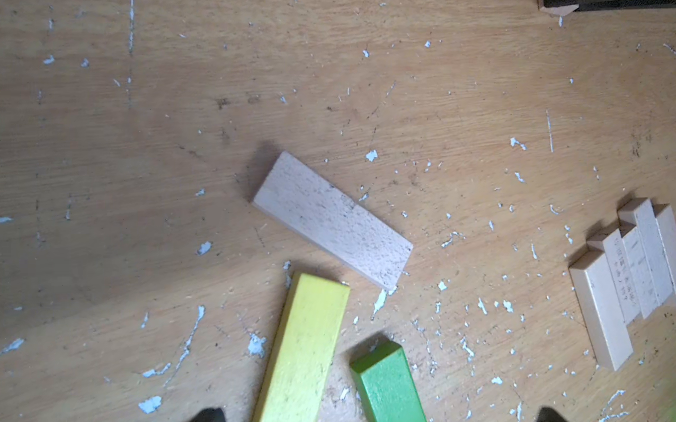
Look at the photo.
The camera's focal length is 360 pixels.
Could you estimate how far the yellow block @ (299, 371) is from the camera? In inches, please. 7.0
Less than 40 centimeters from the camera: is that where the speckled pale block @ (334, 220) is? yep
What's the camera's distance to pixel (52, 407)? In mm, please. 156
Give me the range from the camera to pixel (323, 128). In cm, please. 20.5
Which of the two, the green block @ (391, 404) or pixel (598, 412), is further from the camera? pixel (598, 412)
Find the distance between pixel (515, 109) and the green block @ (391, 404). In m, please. 0.211
